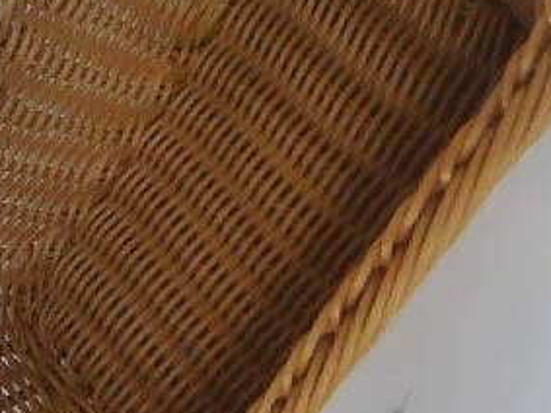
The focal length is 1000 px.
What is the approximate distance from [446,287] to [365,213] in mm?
37

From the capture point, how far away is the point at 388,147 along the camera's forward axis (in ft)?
1.114

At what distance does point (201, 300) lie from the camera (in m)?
0.375

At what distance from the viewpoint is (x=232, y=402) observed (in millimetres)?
363

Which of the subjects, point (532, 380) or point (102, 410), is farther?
point (102, 410)

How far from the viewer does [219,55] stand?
0.381 meters

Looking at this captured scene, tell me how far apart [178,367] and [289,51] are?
4.92 inches

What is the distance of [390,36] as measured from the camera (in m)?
0.342

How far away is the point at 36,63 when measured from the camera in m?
0.354

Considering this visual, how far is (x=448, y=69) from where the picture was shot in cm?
32.9

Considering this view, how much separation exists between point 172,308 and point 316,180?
0.256 ft

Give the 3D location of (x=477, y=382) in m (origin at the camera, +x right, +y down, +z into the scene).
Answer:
(0.064, 0.056, 0.322)

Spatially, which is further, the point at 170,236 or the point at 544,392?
the point at 170,236

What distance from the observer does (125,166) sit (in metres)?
0.401

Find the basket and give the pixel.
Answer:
(454, 195)

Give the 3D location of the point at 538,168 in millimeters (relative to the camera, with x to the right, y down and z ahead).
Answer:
(84, -12, 319)

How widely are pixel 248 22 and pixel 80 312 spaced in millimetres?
136
